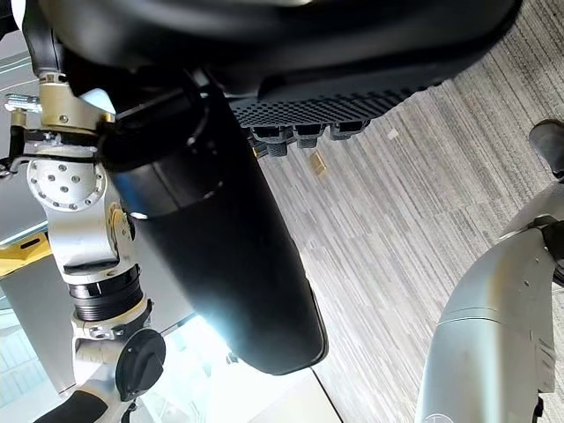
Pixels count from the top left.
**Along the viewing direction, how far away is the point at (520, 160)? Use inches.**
About 23.1 inches

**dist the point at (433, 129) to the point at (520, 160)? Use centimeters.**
About 21.7 centimeters

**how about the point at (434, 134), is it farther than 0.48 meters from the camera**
Yes

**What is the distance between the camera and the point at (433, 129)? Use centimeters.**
About 72.9 centimeters

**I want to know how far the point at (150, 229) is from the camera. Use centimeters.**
About 6.1 centimeters

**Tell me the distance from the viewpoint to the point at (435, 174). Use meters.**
About 0.785 meters

